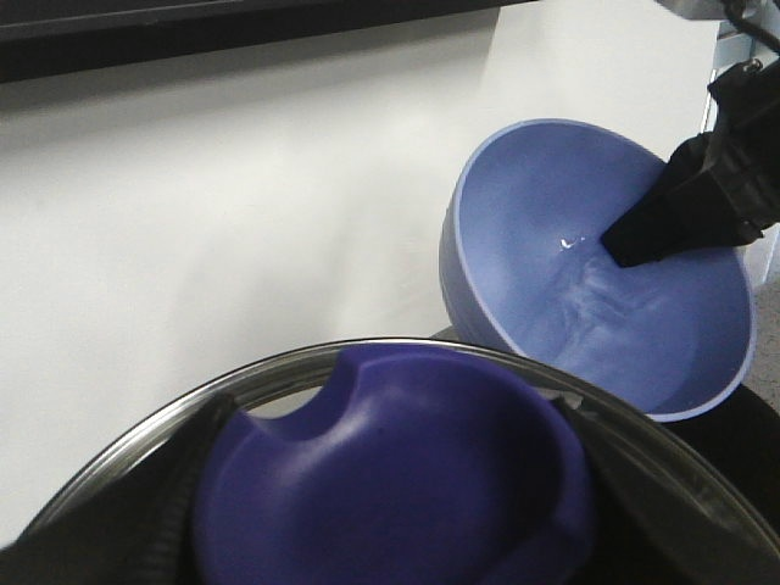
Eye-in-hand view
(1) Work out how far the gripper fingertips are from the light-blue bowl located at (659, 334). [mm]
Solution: 243 millimetres.
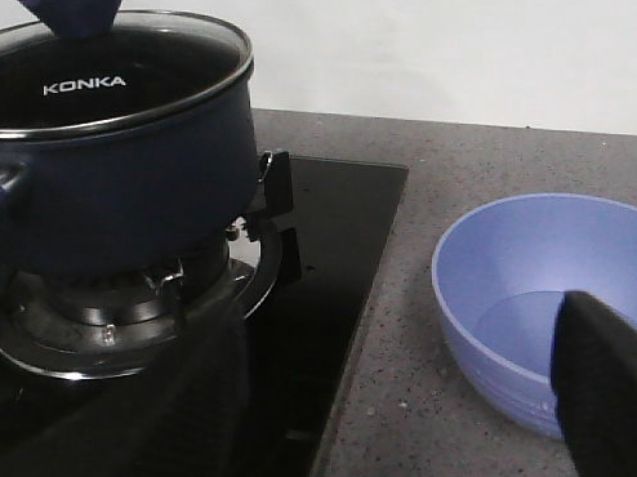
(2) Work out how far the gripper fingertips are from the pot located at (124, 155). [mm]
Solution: 223 millimetres.
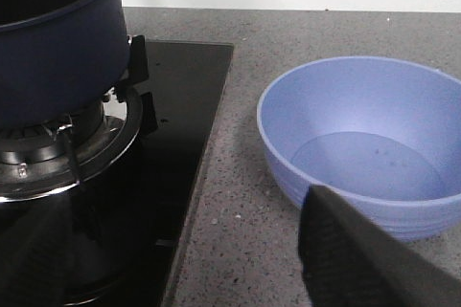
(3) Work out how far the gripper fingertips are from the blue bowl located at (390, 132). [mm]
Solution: 294 millimetres.
